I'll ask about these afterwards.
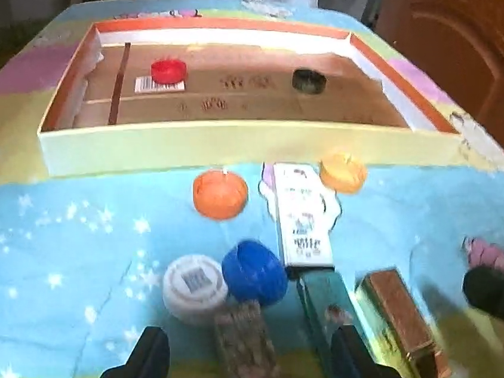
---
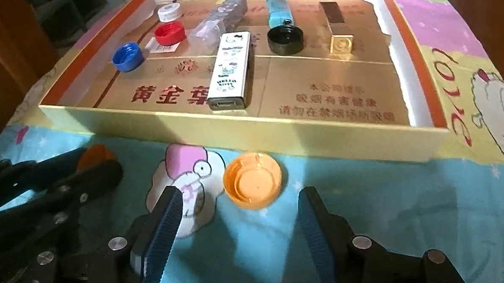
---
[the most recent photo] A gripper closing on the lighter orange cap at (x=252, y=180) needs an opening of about 3.2 cm.
